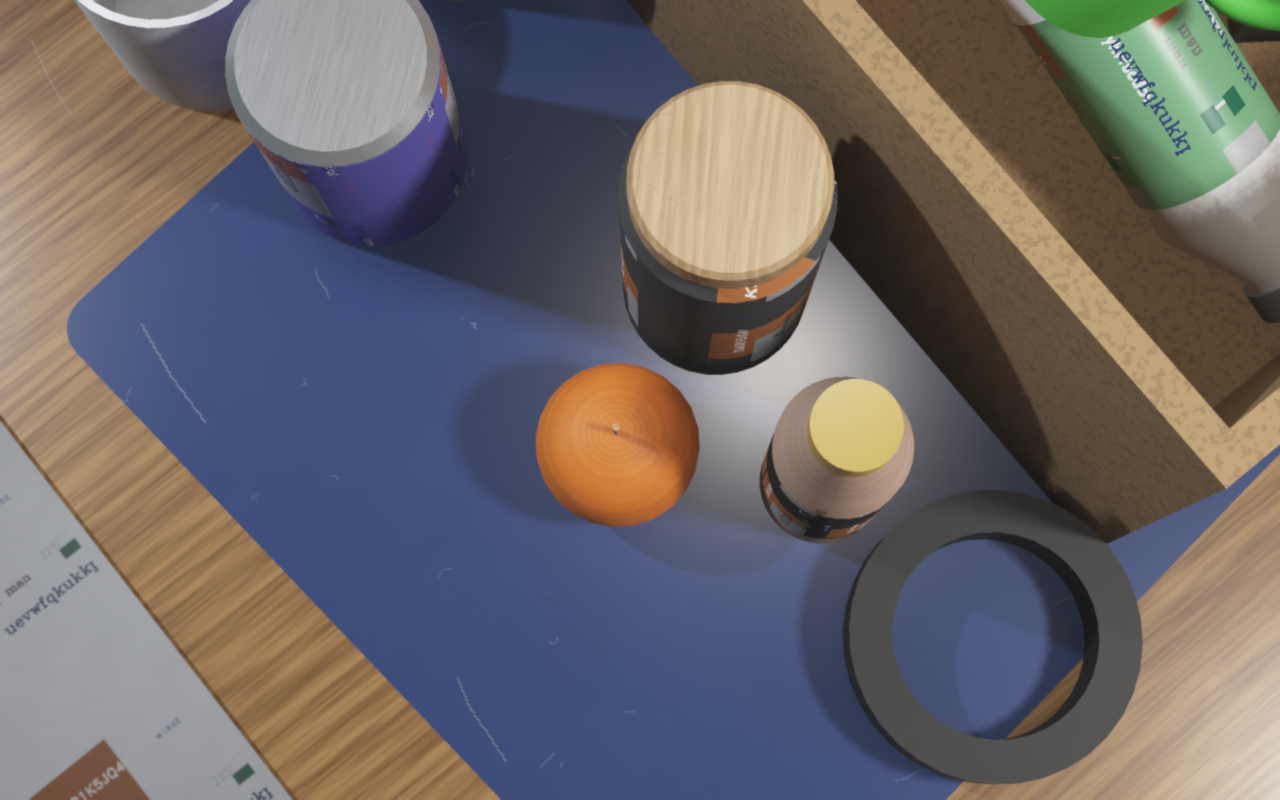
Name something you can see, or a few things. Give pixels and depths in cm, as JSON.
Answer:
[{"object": "jar", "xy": [723, 225], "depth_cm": 59.9}]

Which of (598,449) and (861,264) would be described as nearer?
(598,449)

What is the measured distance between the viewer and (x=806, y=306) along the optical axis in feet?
2.435

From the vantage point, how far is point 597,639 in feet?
2.357

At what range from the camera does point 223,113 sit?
75.8 centimetres

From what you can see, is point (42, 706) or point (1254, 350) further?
point (42, 706)

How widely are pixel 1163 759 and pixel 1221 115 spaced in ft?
0.785

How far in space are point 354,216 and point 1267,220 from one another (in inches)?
13.13

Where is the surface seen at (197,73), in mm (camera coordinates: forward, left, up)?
(717, 168, 124)

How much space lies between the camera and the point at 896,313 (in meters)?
0.735

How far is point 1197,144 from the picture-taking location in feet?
2.197

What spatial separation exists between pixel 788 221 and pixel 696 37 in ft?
0.470

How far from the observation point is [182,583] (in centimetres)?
72.3

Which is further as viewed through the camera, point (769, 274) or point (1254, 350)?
point (1254, 350)

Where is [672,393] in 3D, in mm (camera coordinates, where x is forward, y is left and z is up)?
(692, -12, 2)

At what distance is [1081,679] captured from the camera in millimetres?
708

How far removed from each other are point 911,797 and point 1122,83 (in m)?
0.272

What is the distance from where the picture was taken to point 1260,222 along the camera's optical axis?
2.240 ft
